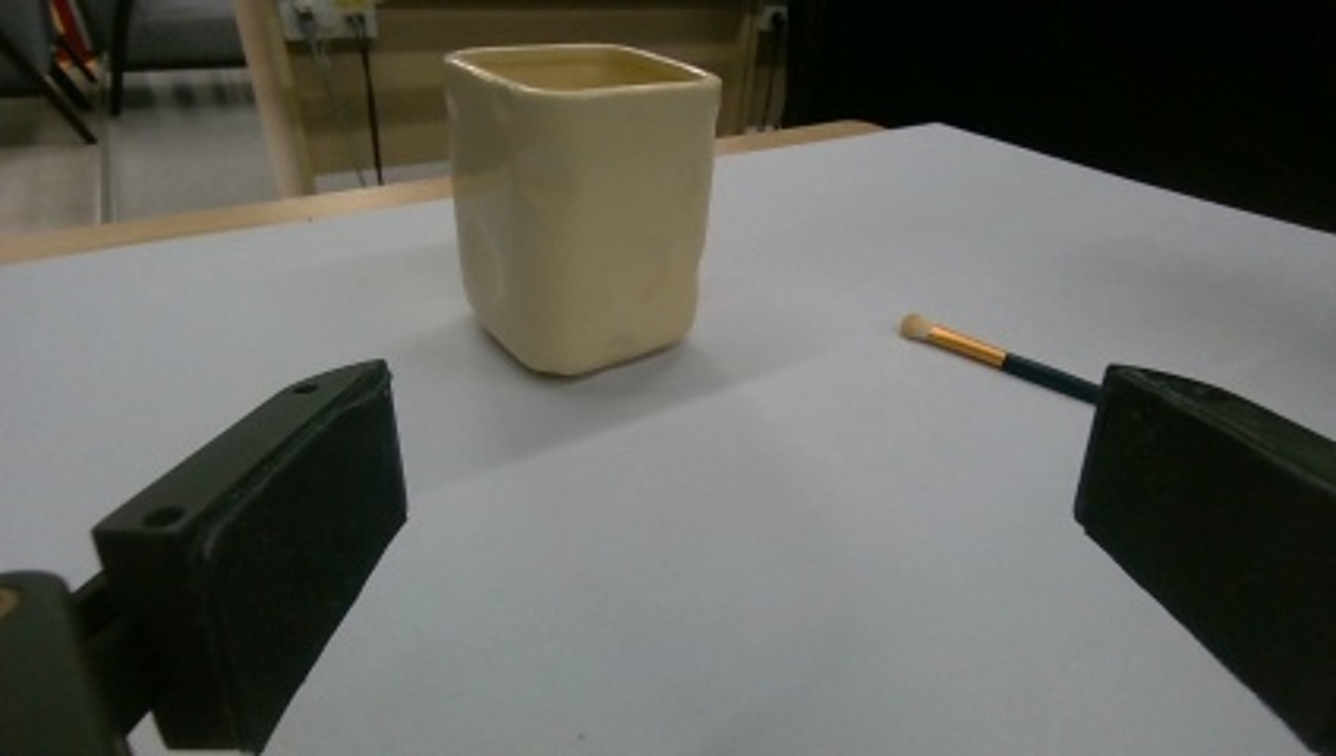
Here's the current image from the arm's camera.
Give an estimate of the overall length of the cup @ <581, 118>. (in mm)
138 mm.
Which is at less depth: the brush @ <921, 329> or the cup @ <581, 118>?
The cup.
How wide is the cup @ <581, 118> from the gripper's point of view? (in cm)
9.9 cm.
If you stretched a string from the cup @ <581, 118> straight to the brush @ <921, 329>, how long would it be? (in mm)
190 mm.
